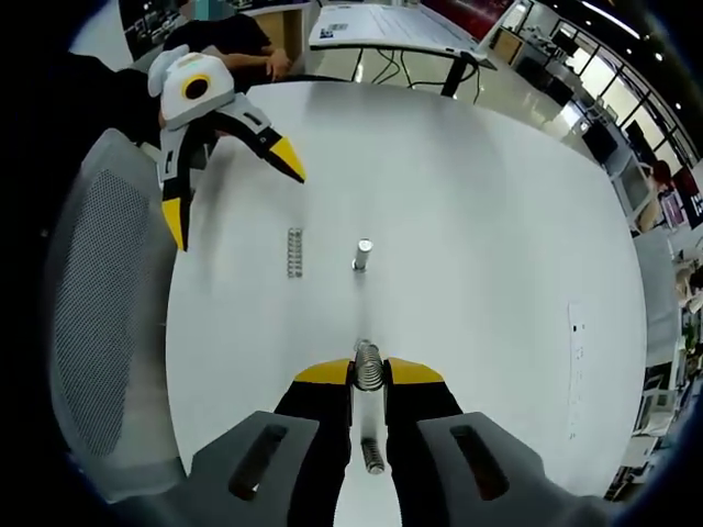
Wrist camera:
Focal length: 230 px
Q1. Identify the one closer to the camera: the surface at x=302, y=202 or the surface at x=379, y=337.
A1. The surface at x=379, y=337.

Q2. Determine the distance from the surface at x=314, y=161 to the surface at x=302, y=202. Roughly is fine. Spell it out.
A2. Three inches.

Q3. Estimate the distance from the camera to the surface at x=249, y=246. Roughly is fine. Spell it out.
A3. Nine inches.

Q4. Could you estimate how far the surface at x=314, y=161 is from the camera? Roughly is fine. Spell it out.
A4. Eleven inches.

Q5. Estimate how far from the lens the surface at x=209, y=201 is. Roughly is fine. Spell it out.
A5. Ten inches.

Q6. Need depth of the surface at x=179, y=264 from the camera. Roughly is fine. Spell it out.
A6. Nine inches.

